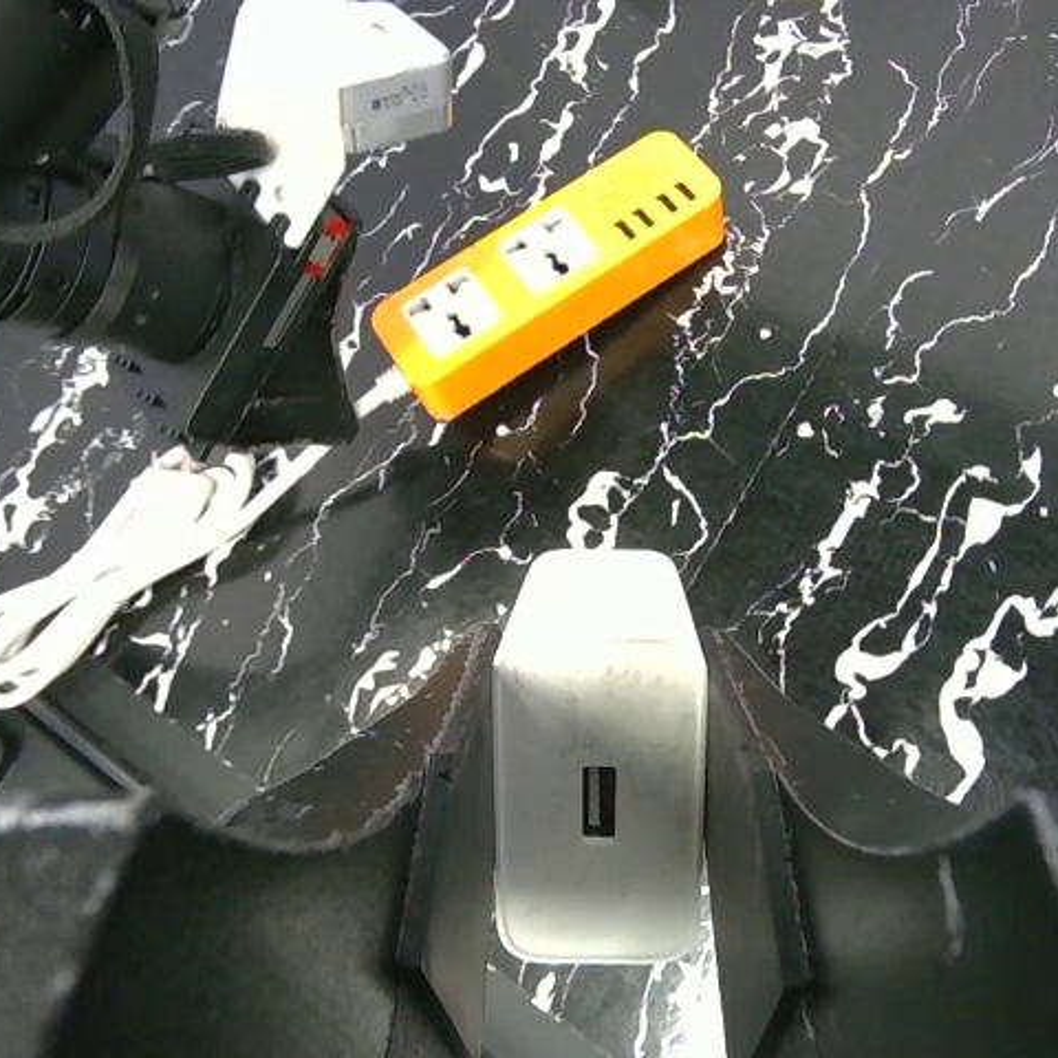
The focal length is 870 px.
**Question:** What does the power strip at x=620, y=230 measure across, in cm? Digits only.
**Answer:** 5.7

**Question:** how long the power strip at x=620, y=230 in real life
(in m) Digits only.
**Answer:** 0.157

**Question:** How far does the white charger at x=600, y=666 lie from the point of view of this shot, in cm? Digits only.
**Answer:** 12.3

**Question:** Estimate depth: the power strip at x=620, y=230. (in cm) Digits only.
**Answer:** 36.9

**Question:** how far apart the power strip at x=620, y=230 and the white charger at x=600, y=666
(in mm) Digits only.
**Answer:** 288

